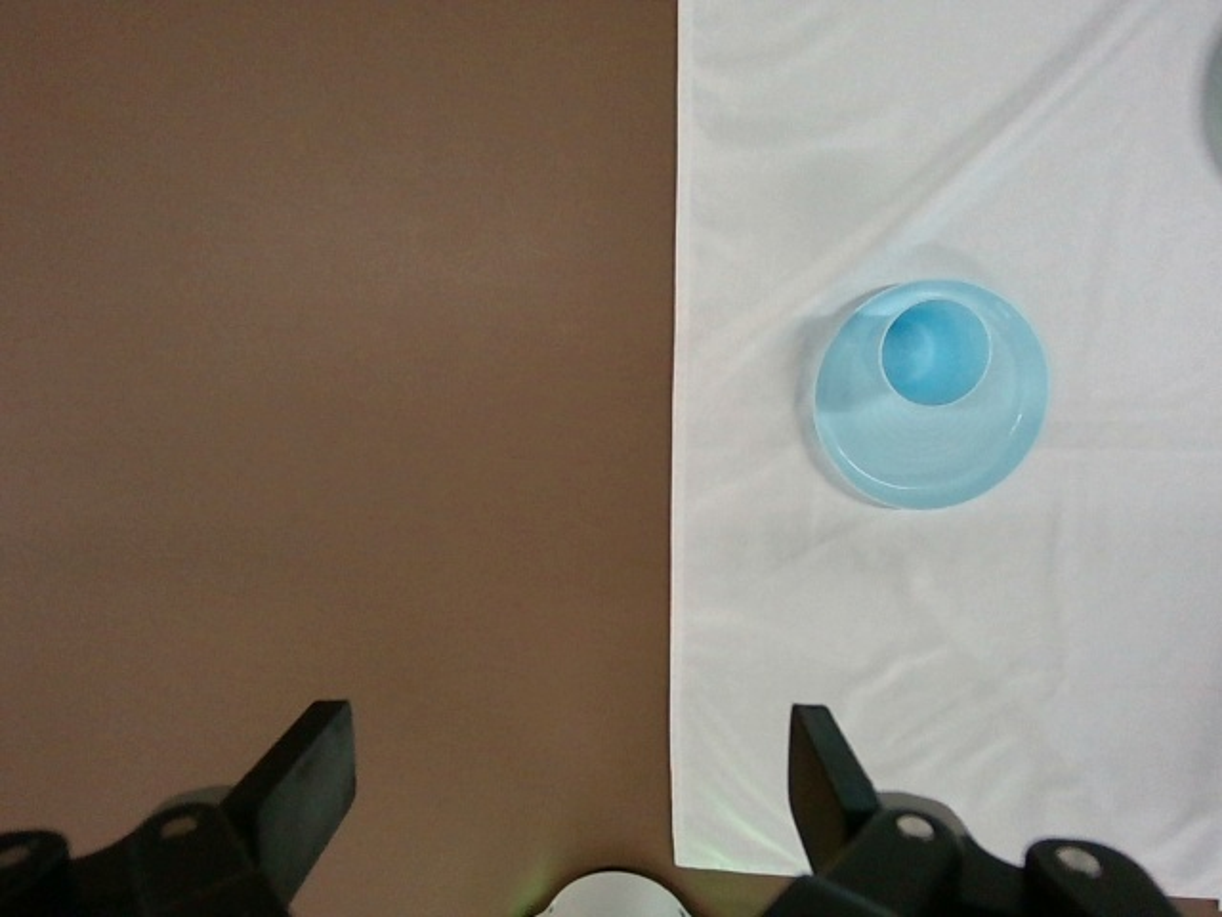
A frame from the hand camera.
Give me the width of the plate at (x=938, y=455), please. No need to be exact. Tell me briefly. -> Width-wise, the plate at (x=938, y=455) comes in at 7 inches.
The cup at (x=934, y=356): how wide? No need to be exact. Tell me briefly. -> The real-world width of the cup at (x=934, y=356) is close to 7 inches.
